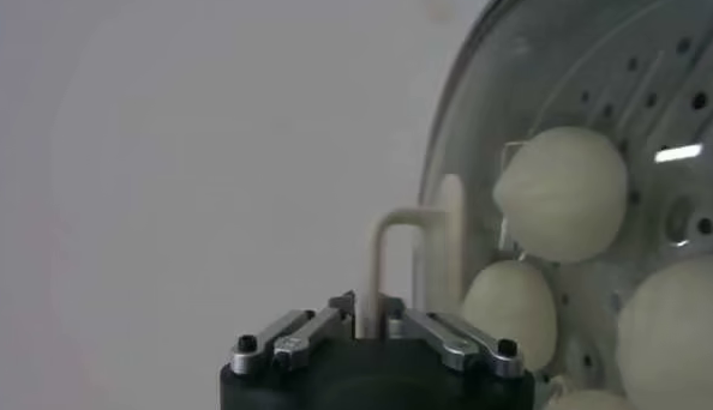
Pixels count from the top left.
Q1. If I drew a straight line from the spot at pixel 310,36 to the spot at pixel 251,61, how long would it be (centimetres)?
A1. 8.1

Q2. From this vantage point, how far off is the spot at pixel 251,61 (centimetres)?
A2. 49.2

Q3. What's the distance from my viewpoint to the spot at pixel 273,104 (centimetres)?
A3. 49.1

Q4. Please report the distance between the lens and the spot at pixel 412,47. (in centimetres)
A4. 51.7

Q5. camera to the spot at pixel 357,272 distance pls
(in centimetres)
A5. 48.6

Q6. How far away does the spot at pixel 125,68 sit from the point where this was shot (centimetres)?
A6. 48.5

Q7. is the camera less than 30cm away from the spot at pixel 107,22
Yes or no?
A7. no

